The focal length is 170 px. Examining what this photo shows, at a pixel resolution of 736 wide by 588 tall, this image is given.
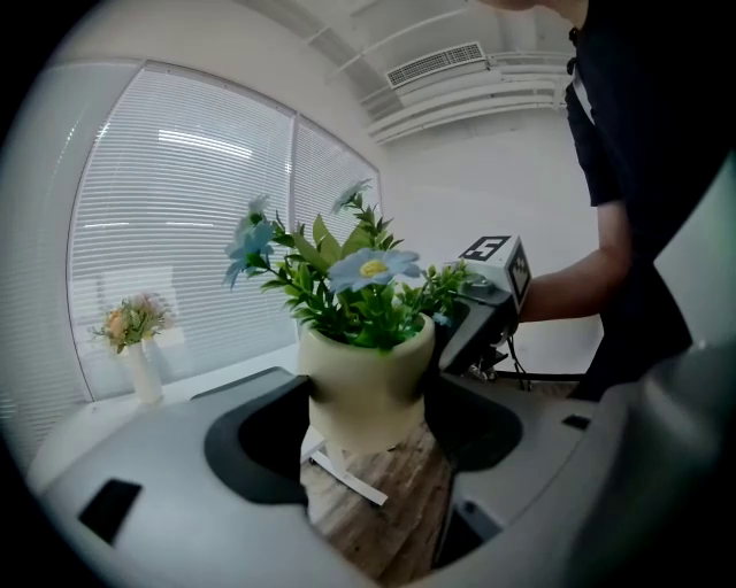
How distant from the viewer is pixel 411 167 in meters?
1.615

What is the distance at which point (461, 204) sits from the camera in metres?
1.422

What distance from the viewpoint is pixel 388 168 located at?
173.9 centimetres

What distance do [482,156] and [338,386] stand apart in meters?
2.161

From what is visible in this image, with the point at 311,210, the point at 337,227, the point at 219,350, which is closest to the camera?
the point at 219,350

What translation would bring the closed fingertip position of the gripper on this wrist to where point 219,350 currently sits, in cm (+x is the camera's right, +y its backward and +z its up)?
(-66.6, -48.3, -20.1)

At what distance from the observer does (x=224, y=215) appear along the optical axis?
605 mm

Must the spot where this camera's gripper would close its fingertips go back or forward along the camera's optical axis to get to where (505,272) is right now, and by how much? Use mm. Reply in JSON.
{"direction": "forward", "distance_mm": 25}

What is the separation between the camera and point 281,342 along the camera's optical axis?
85.4 centimetres

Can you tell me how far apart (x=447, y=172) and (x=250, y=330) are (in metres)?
2.085

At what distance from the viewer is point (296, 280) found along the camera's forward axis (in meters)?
0.083

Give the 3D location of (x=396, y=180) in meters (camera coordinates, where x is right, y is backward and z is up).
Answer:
(0.296, -1.697, 1.242)

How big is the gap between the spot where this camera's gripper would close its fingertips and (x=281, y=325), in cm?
90.1

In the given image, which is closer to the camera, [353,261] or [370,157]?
[353,261]

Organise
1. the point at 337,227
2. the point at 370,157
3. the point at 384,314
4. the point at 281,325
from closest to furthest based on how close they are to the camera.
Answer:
1. the point at 384,314
2. the point at 281,325
3. the point at 337,227
4. the point at 370,157

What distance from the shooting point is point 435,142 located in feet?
4.806

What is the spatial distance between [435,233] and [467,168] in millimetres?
776

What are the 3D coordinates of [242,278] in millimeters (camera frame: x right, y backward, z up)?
(-591, -693, 67)

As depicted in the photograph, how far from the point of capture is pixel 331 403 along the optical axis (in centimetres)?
7.6

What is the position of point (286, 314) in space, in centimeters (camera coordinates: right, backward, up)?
(-45.4, -89.2, -11.7)

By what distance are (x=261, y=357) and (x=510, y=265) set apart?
2.946 feet

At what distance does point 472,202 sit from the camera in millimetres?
1376

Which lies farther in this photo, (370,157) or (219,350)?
(370,157)

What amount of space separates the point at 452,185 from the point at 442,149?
18.42 inches

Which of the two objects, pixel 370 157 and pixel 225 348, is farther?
pixel 370 157

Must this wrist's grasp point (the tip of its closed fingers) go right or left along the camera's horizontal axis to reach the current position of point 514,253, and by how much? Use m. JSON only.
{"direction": "right", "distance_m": 0.136}

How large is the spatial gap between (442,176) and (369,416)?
2017 millimetres
